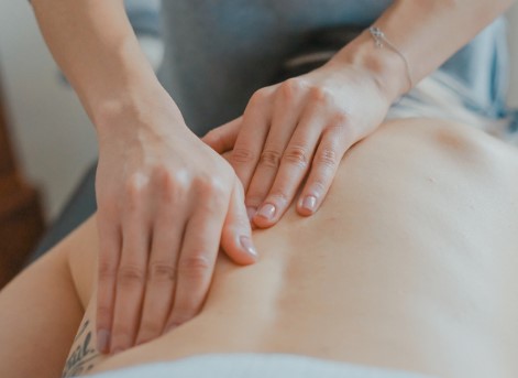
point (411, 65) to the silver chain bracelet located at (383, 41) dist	0.028 meters
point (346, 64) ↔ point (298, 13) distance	0.131 meters
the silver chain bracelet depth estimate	0.874 meters
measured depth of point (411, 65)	0.877 meters
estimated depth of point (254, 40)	0.974 meters
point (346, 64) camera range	0.844 meters
